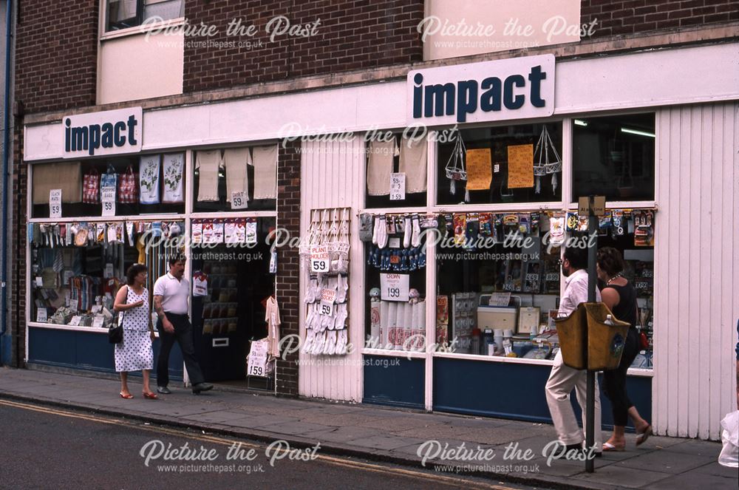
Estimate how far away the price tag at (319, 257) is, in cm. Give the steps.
Endpoints: (319, 244), (319, 273)
True size ≈ 36.2 cm
Size in pixels = 273 - 244 = 29 px
Focal length ≈ 940 px
Depth = focal length * true size / size in pixels = 940 * 36.2 / 29 = 1173.4 cm
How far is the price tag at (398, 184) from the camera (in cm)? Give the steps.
Endpoints: (397, 172), (397, 200)
True size ≈ 34.4 cm
Size in pixels = 200 - 172 = 28 px
Depth = focal length * true size / size in pixels = 940 * 34.4 / 28 = 1154.9 cm
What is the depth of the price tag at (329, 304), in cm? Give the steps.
Endpoints: (329, 288), (326, 315)
True size ≈ 34.9 cm
Size in pixels = sqrt((329 - 326)^2 + (315 - 288)^2) = 27 px
Depth = focal length * true size / size in pixels = 940 * 34.9 / 27 = 1215.0 cm
